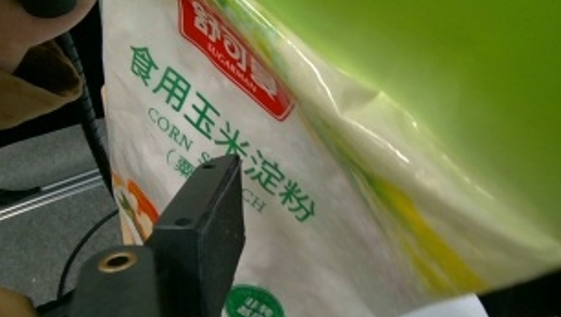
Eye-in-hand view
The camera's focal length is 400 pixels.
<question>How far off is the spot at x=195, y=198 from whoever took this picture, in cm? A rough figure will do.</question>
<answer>8 cm</answer>
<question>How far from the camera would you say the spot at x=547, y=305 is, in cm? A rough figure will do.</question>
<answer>7 cm</answer>
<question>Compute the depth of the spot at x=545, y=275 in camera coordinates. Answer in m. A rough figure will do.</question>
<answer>0.07 m</answer>
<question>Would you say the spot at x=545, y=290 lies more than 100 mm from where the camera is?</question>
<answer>no</answer>
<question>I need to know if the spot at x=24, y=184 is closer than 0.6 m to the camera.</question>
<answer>no</answer>
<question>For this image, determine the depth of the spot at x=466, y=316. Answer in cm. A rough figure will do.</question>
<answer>23 cm</answer>
